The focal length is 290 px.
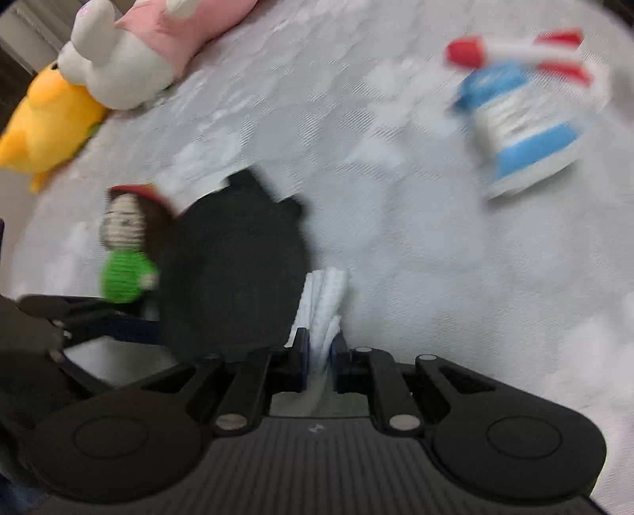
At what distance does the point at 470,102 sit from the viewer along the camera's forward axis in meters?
0.159

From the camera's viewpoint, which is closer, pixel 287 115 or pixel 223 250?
pixel 223 250

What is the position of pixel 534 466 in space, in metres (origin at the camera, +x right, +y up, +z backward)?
(0.042, -0.039, -0.036)

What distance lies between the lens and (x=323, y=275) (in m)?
0.143

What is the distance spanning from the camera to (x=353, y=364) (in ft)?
0.301

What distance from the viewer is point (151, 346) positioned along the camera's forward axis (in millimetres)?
216

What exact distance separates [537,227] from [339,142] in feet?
0.528

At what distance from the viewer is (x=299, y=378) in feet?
0.285

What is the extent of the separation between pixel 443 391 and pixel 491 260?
0.402 feet

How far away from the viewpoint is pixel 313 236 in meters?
0.200

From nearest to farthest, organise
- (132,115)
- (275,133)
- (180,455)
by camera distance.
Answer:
(180,455) → (275,133) → (132,115)

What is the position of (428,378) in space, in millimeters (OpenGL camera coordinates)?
(30, -31, -74)

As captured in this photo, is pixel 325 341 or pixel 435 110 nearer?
pixel 325 341

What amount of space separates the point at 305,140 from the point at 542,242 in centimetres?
19.7

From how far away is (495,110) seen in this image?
0.143 metres

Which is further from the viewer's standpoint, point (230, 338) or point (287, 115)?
point (287, 115)

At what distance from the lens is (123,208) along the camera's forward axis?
0.671 feet

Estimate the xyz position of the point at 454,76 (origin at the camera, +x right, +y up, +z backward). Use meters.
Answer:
(0.123, 0.175, -0.207)

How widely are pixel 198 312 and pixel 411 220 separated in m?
0.153

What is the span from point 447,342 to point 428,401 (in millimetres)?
91

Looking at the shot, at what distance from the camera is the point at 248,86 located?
0.291 meters

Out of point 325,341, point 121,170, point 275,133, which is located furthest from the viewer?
point 121,170

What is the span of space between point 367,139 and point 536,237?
0.471ft
